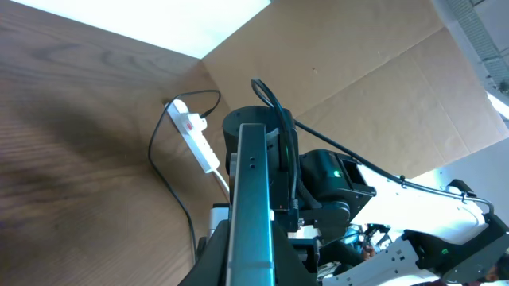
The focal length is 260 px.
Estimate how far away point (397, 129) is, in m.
0.89
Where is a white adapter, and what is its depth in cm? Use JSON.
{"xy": [192, 124], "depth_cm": 63.5}
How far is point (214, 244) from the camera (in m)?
0.07
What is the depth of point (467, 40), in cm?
285.7
